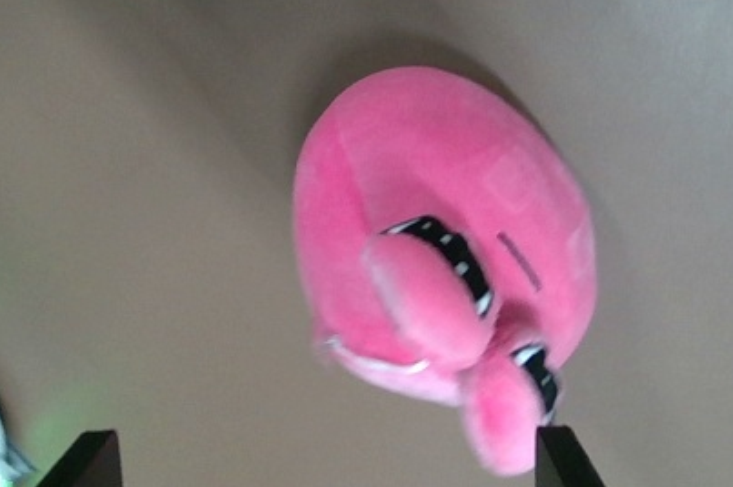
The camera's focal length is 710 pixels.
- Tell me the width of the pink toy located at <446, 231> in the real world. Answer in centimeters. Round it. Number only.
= 17
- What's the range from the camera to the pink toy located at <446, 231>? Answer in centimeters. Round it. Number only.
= 28
